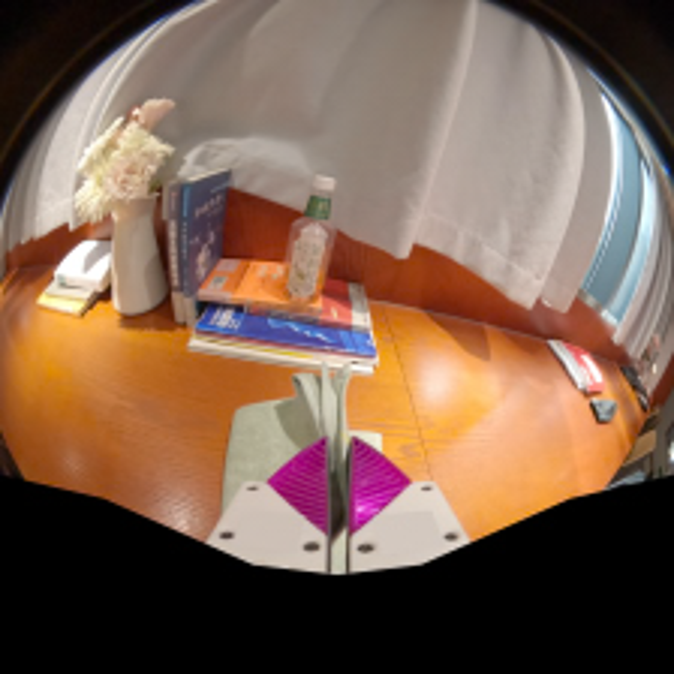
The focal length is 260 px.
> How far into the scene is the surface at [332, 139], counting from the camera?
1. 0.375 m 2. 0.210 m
1
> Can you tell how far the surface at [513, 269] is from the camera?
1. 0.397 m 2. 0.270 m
1
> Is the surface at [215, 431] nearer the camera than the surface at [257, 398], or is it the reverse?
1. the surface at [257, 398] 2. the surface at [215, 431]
2
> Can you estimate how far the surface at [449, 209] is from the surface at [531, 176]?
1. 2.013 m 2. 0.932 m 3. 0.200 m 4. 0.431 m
3
